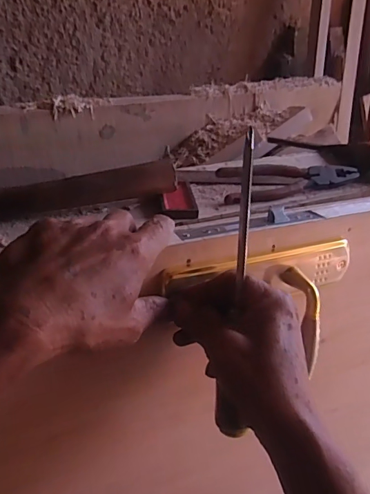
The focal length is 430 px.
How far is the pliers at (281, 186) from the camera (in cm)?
55.1
